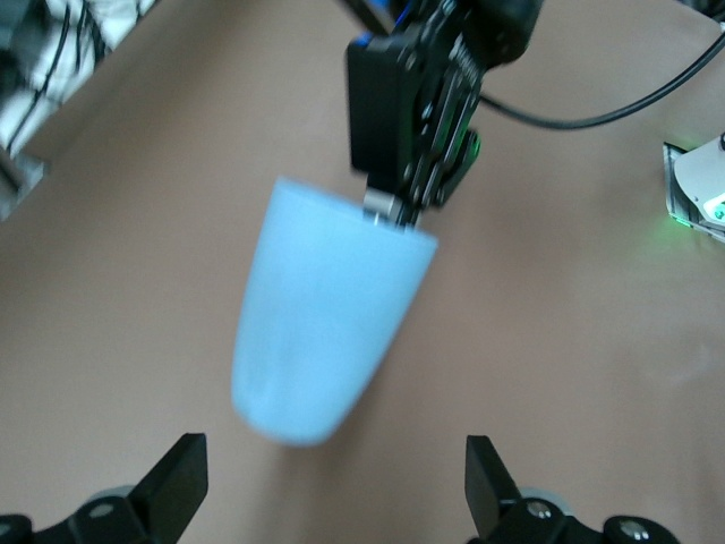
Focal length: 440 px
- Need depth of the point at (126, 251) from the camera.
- 495 mm
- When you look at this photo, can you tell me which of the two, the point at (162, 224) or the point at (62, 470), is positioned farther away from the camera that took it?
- The point at (162, 224)
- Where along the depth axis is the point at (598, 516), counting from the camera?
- 510 mm
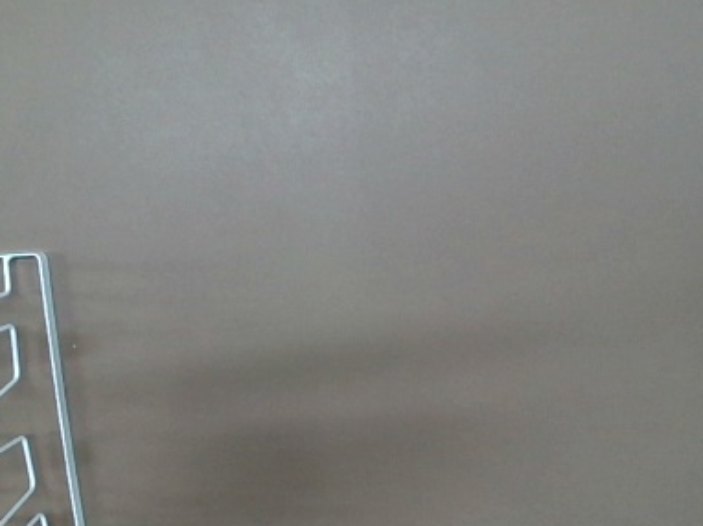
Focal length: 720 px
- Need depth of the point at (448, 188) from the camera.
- 534 mm
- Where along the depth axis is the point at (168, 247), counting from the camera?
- 525 mm
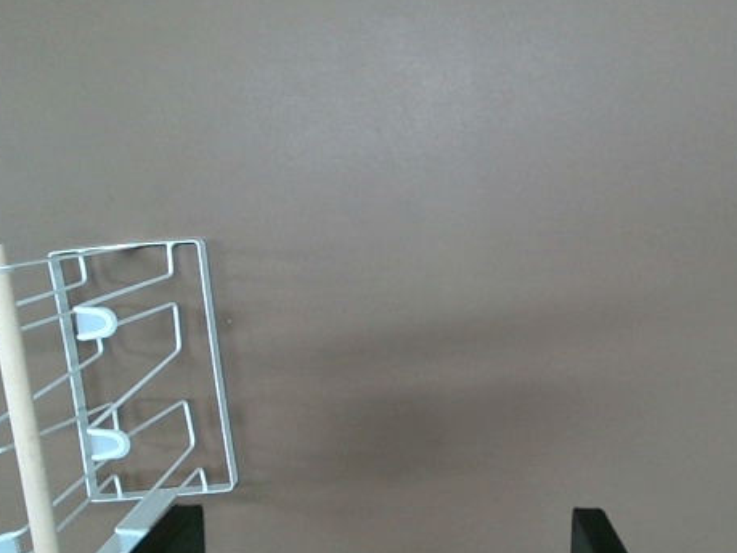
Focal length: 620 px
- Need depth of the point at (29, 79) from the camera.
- 546 mm
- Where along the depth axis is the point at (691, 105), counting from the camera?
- 490 mm
